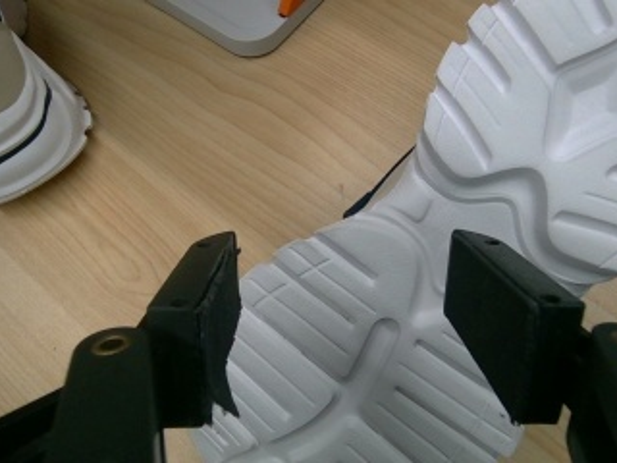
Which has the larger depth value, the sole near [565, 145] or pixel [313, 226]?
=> Pixel [313, 226] is further.
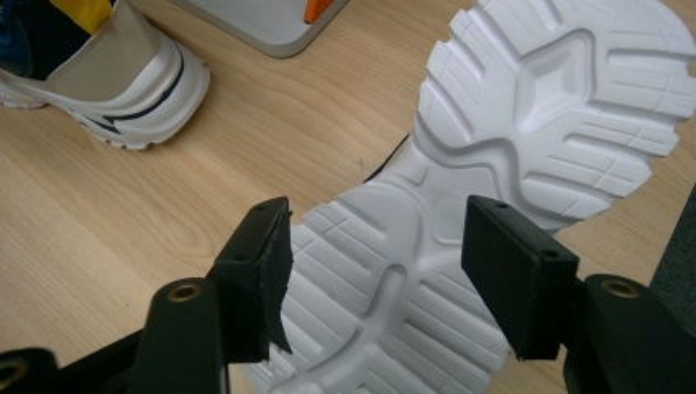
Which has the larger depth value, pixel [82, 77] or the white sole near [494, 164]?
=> Pixel [82, 77] is further.
